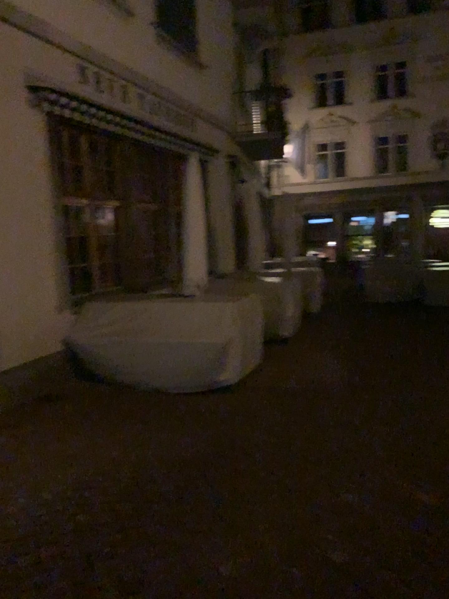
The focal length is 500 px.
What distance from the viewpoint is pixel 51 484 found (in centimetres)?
316

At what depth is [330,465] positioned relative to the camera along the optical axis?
3.48 meters

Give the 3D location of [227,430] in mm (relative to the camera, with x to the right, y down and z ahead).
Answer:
(27, 1110, 4047)

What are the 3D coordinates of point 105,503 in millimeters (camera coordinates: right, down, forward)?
(-692, 1229, 2936)

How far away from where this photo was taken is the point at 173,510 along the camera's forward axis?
2871 mm

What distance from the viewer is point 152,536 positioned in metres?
2.63

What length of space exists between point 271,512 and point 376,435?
148 cm

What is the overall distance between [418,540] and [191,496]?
1.28 m

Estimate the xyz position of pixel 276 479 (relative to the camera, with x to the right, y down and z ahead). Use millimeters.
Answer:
(341, 1212, 3258)

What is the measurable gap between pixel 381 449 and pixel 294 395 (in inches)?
49.8

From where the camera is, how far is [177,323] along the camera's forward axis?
16.3 ft

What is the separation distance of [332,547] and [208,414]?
198 centimetres

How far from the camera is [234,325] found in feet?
15.8

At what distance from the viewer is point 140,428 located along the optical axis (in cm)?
407

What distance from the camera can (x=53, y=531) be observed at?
2670 mm

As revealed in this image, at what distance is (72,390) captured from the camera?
4984mm
